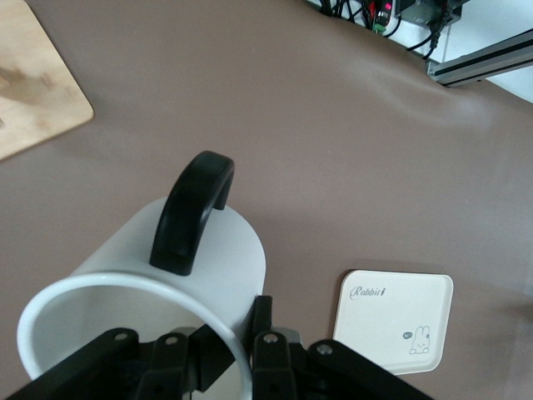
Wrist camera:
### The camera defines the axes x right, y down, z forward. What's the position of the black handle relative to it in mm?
(-24, -5, 114)

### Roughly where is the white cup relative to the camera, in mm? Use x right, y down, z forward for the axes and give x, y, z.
(-17, 24, 144)

